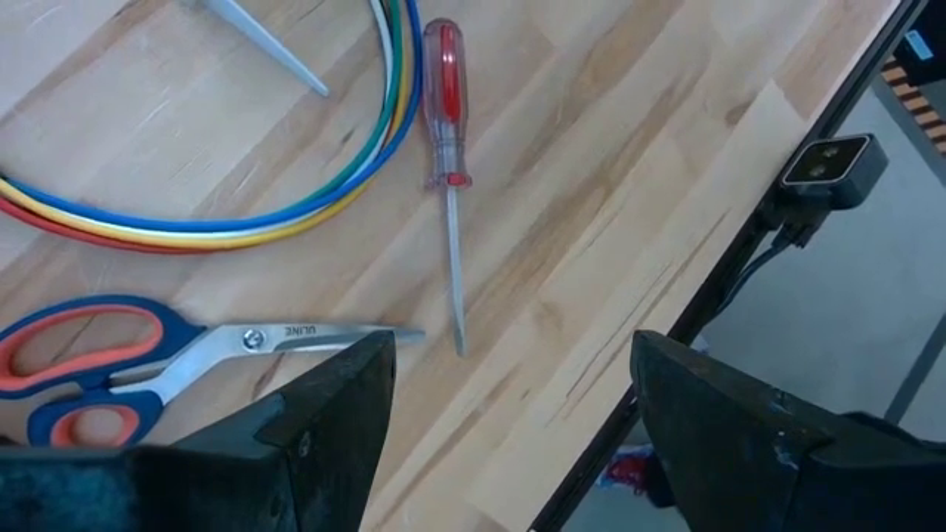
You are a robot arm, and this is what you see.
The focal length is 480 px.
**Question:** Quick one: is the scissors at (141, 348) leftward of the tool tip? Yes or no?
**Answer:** Yes

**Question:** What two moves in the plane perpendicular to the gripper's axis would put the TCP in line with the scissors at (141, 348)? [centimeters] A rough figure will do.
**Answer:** Left: 18 centimeters / down: 6 centimeters

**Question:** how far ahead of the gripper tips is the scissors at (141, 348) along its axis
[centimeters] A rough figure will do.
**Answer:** 11 centimeters

